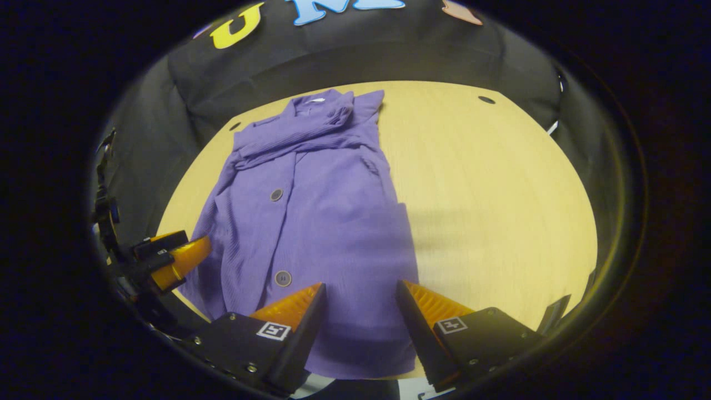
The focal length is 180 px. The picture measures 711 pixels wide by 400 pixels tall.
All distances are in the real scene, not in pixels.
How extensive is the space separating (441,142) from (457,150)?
0.032m

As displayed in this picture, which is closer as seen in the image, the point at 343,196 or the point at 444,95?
the point at 343,196

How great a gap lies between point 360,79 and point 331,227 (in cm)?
56.6

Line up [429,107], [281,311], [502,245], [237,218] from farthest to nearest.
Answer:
[429,107] > [237,218] > [502,245] > [281,311]

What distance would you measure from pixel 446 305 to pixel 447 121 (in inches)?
13.41

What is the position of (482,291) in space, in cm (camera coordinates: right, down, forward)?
(12.9, 10.1, 12.7)

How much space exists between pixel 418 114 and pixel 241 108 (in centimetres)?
73.6

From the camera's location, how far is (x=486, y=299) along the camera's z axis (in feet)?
0.396

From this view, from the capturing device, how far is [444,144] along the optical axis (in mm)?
245

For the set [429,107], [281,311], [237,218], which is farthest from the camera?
[429,107]

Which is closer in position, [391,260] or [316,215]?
[391,260]

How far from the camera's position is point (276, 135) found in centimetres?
26.5

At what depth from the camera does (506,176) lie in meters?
0.189

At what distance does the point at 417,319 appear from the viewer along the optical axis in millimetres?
82

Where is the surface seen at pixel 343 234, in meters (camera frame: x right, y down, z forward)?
(-0.013, 0.034, 0.179)

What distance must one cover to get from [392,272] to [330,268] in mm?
60

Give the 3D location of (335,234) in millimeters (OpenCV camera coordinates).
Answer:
(-22, 35, 182)

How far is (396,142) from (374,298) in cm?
24.7

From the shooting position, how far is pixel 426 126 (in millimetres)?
278

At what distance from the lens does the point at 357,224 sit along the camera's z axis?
18.2 cm

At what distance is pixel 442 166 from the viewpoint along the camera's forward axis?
0.221 meters

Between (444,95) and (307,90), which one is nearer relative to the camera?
(444,95)

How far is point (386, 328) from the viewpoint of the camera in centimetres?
12.1
